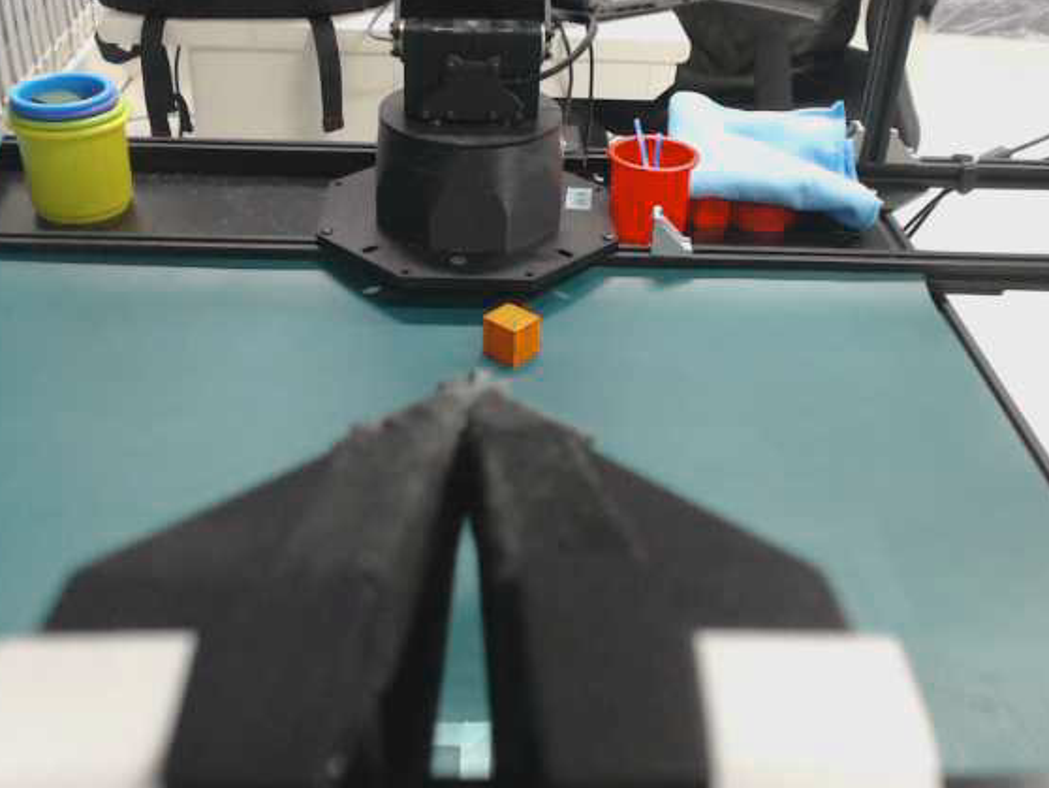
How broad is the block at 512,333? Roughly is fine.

About 3 cm, judging by the image.

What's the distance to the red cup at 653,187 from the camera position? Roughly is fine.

I'd say 80 cm.

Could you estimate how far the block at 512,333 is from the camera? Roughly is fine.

It's 68 cm away.

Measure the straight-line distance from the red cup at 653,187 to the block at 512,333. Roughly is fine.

The distance is about 18 cm.

